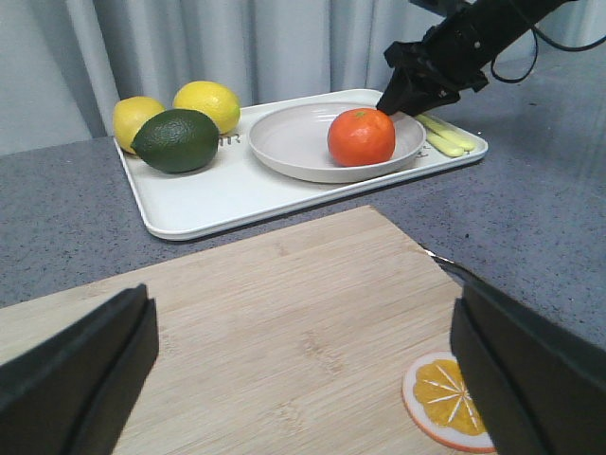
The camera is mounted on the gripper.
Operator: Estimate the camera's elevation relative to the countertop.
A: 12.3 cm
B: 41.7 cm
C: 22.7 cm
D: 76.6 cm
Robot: C
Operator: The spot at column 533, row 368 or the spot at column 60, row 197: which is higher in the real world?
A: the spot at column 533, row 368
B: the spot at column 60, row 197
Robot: A
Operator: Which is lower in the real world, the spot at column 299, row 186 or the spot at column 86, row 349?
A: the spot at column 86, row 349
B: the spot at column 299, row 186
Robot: B
